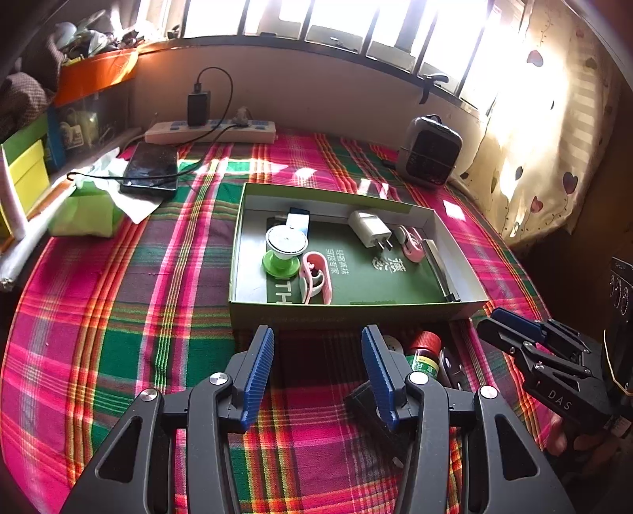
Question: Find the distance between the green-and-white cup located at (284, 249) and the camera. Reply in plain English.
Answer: That's 0.184 m.

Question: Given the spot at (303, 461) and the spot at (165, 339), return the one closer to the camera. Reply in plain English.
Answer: Looks like the spot at (303, 461).

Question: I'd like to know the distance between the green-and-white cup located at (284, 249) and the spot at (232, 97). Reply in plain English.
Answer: approx 0.469 m

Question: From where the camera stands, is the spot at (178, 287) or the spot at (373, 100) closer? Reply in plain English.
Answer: the spot at (178, 287)

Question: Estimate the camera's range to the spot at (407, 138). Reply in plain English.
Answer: 0.388 m or so.

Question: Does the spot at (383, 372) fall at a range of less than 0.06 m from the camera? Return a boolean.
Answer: false

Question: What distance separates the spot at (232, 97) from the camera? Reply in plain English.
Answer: The camera is 0.424 m from the spot at (232, 97).

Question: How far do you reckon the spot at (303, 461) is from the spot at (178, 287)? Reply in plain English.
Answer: Looks like 0.161 m.

